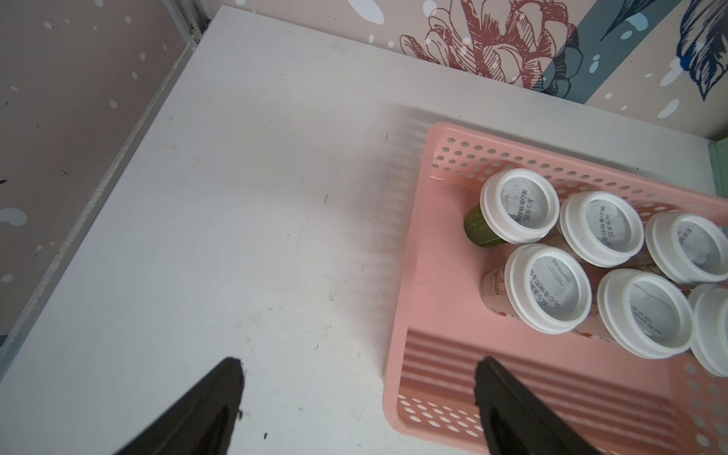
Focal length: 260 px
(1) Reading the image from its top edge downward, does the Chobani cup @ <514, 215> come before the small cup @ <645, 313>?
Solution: yes
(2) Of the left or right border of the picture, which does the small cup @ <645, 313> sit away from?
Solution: left
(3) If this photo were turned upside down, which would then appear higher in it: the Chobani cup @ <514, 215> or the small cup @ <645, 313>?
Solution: the small cup
